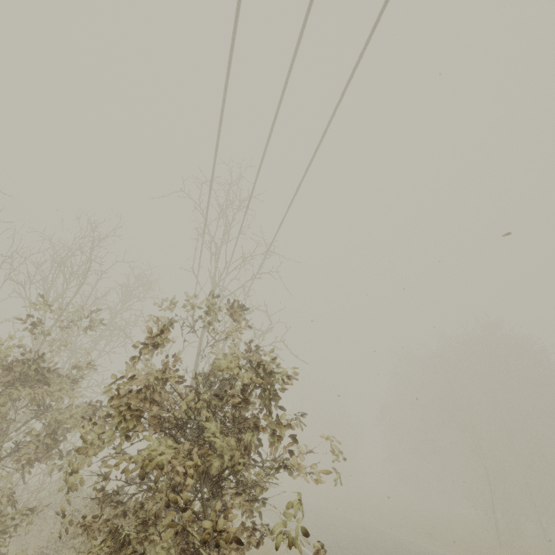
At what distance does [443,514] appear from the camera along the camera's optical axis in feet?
80.9

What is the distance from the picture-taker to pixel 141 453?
2.53 meters

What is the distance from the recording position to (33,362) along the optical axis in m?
4.69

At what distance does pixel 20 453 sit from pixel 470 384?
32.3 metres

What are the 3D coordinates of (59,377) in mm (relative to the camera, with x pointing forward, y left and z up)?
(5848, 4459, -2062)

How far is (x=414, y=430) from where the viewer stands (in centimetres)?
3230

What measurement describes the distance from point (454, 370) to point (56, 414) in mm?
32117

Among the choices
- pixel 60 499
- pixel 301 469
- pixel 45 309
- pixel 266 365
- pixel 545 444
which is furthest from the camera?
pixel 545 444

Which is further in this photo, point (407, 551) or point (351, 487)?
point (351, 487)

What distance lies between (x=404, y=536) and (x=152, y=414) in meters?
22.5

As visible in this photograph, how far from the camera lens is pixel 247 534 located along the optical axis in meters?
3.68

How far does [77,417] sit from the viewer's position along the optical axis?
5.13 metres

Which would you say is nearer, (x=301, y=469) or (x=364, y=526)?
(x=301, y=469)

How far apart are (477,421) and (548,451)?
8.71 m

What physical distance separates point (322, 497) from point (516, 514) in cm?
1921

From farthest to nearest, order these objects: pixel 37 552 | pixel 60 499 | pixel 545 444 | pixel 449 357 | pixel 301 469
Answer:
pixel 449 357
pixel 545 444
pixel 60 499
pixel 37 552
pixel 301 469

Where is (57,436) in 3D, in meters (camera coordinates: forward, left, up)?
(5.75, 4.43, -3.21)

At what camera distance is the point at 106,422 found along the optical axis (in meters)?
3.82

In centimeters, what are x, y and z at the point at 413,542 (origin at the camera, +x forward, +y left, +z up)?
(1545, -742, -1452)

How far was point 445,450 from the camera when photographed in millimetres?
27560

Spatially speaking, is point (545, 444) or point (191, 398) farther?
point (545, 444)

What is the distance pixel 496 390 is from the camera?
2195 cm
